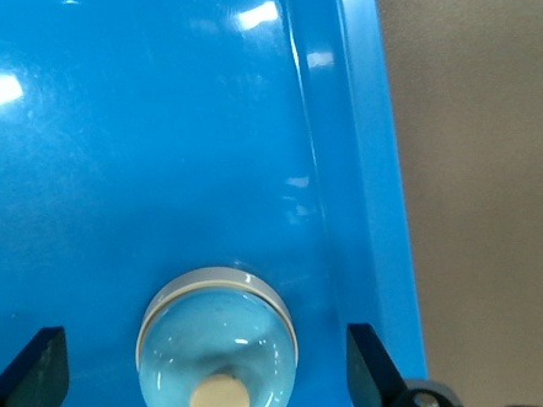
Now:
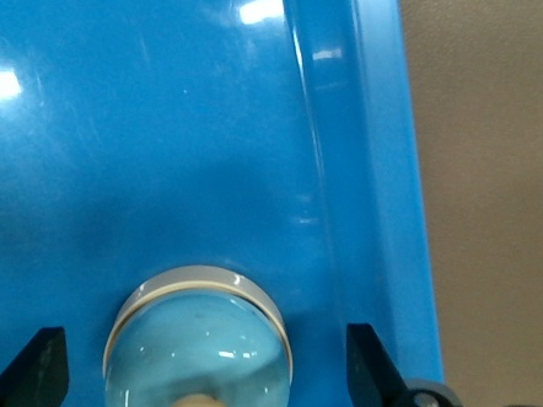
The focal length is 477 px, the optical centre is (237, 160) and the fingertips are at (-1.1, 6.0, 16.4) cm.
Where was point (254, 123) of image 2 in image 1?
[255, 126]
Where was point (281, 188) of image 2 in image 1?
[282, 188]
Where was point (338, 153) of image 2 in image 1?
[332, 158]
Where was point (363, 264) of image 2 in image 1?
[355, 261]
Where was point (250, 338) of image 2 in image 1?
[261, 328]
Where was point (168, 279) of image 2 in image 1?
[191, 279]
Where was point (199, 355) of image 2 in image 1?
[219, 342]
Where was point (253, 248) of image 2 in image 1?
[259, 248]
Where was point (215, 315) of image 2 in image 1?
[231, 309]
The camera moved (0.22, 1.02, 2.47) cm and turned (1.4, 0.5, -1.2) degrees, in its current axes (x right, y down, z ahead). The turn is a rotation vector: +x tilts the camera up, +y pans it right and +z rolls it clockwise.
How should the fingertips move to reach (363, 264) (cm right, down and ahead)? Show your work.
Match in image 1: (355, 261)
Lens distortion: small, but there's too little parallax to triangulate reliably
Depth ≈ 15.1 cm
Right of the camera = (x - centre x) * depth / focal length = (363 - 237) * 15.1 / 477 = 4.0 cm
Down from the camera = (y - centre y) * depth / focal length = (264 - 160) * 15.1 / 477 = 3.3 cm
From the fingertips = (right, down, depth) - fingertips = (4.0, 3.3, 15.1) - (-1.1, 6.0, 16.4) = (5.1, -2.7, -1.3) cm
Is that point where the fingertips would close? no
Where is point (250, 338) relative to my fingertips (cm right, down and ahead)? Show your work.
Match in image 1: (261, 328)
Lens distortion: small
Corrected for the turn = (261, 328) rotated by (-1.4, -0.5, 1.2) degrees = (253, 342)
Parallax in y = 342 - 338 = 4 px, too small to triangulate
Depth ≈ 14.4 cm
Right of the camera = (x - centre x) * depth / focal length = (250 - 237) * 14.4 / 477 = 0.4 cm
Down from the camera = (y - centre y) * depth / focal length = (338 - 160) * 14.4 / 477 = 5.4 cm
From the fingertips = (right, down, depth) - fingertips = (0.4, 5.4, 14.4) - (-1.1, 6.0, 16.4) = (1.5, -0.6, -2.0) cm
Is that point where the fingertips would close? yes
